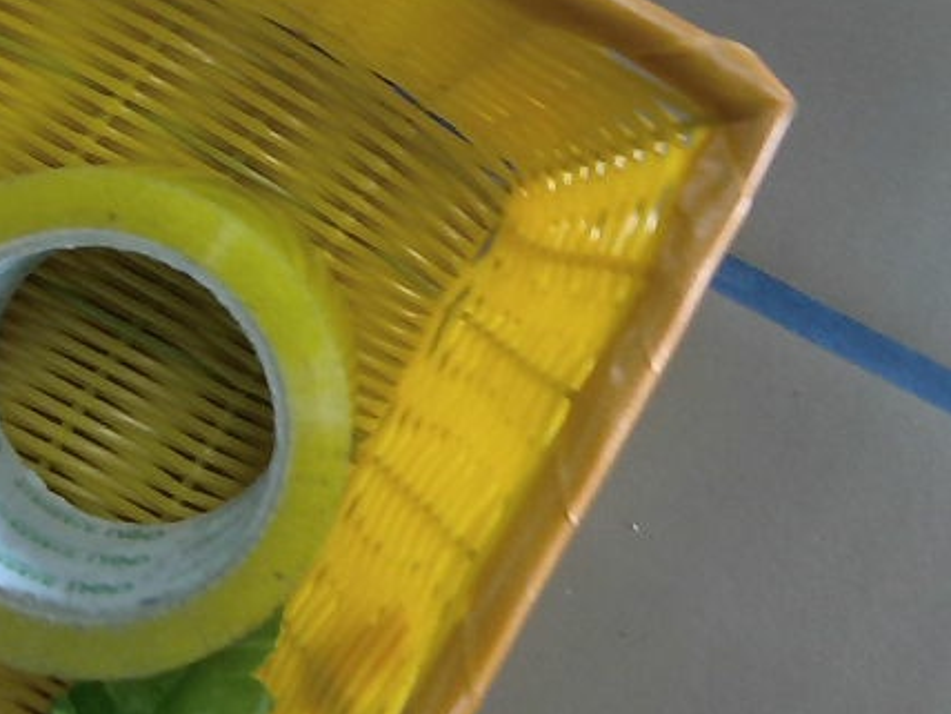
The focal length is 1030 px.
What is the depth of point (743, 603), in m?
0.27
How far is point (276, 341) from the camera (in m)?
0.21
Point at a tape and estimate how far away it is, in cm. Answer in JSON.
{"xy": [52, 588], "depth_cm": 22.4}
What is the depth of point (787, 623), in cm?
27.2
